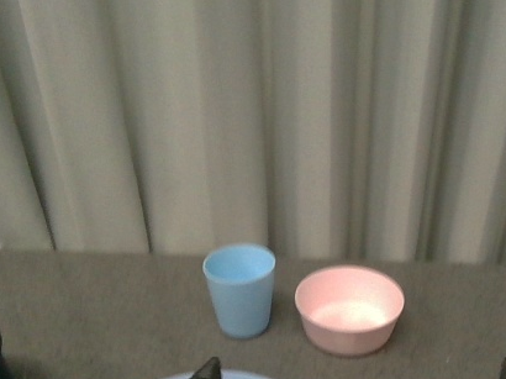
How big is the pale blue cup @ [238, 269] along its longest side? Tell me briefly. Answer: The estimate for the length of the pale blue cup @ [238, 269] is 10.7 centimeters.
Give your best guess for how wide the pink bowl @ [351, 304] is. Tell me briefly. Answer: For the pink bowl @ [351, 304], the width is 11.5 centimeters.
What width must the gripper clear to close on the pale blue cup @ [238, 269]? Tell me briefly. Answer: The real width of the pale blue cup @ [238, 269] is roughly 6.6 centimeters.
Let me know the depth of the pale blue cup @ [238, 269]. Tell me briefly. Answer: From the viewpoint of this photo, the pale blue cup @ [238, 269] is 57.2 centimeters away.
